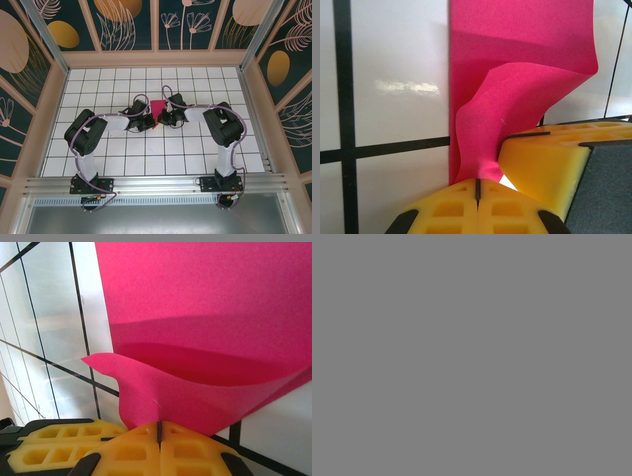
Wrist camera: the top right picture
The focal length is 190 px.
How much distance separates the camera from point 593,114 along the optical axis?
162 millimetres

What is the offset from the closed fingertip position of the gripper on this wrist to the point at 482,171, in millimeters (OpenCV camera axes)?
(2, -8, 1)

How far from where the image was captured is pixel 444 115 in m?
0.077

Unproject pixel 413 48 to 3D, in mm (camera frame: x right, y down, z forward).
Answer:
(-21, -23, 65)

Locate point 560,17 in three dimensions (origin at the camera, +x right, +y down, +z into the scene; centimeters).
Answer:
(4.9, -5.8, 10.9)

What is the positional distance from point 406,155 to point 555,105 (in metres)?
0.096

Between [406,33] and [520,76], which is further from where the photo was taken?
[520,76]

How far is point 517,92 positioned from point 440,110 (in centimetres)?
4.1

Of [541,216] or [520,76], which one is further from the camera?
[520,76]

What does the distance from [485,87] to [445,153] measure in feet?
0.110

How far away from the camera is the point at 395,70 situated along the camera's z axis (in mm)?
63

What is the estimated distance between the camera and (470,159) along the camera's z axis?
88 mm

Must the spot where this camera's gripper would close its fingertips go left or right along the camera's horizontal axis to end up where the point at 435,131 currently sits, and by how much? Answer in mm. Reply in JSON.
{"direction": "left", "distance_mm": 17}

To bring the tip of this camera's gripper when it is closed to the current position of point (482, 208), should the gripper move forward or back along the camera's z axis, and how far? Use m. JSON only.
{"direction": "back", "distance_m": 0.029}

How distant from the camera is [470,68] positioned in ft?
0.262

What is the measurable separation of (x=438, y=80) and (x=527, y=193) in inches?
2.34

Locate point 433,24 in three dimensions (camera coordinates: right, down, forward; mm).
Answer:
(-15, -33, 67)

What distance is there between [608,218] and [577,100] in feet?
0.300

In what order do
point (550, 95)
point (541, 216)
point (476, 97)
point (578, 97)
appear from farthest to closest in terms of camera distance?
point (578, 97), point (550, 95), point (476, 97), point (541, 216)

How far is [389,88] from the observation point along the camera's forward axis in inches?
2.48

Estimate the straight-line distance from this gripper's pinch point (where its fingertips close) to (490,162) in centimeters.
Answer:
1.4

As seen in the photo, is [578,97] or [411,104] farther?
[578,97]

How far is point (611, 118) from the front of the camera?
19.1 cm

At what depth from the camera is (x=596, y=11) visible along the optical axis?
0.131m

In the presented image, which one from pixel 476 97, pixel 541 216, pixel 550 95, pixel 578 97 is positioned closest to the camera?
pixel 541 216

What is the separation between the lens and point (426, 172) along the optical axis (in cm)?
7.8

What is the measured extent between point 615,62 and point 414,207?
0.639ft
